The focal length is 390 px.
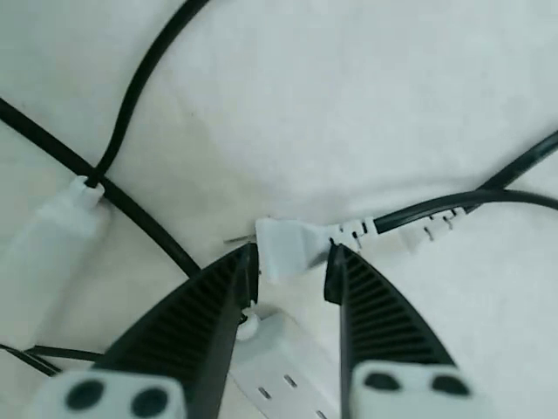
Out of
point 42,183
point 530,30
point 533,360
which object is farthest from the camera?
point 533,360

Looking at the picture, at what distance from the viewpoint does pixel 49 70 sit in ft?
0.40

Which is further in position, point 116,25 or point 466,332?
point 466,332

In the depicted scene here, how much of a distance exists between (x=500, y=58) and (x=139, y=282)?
0.15 m

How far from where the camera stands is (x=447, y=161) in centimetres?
13.1

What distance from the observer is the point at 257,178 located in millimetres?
136

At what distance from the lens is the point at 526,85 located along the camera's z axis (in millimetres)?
121

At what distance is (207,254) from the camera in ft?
0.49

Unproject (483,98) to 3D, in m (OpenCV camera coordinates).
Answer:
(0.061, -0.035, 0.123)

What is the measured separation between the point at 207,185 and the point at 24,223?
0.231 feet

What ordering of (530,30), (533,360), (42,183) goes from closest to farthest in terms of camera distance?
(530,30) → (42,183) → (533,360)

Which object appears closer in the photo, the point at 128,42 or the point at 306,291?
the point at 128,42

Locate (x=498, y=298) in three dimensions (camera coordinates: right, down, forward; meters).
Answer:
(0.082, 0.034, 0.153)

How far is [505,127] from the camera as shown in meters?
0.13

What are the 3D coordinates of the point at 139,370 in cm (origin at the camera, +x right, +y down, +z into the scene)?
(-3.0, 3.3, 8.0)

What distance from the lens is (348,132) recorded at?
0.13 m

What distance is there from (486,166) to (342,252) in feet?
0.19

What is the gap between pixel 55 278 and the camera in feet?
0.41

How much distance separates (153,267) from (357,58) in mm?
104

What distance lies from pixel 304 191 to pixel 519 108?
2.86 inches

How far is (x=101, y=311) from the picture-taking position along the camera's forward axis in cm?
16.1

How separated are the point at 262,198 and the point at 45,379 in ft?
0.44

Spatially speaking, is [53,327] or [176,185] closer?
[176,185]
